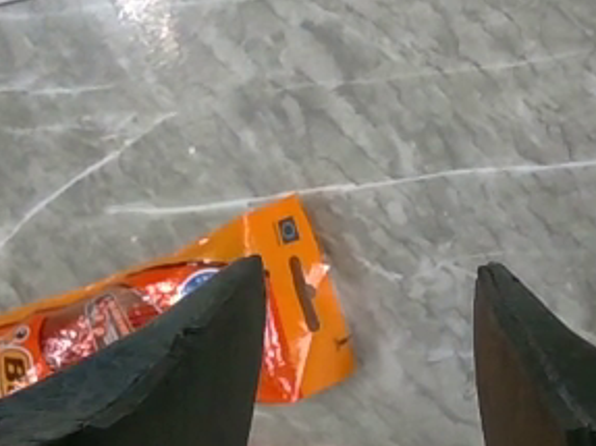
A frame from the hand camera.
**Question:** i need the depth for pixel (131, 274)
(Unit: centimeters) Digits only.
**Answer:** 32.2

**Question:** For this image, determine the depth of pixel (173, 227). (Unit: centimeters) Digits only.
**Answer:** 33.5

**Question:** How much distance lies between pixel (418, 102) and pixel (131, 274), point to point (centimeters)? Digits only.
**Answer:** 12.8

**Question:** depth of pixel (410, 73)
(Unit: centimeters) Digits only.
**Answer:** 30.6

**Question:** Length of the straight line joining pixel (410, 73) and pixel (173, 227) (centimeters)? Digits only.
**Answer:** 11.2

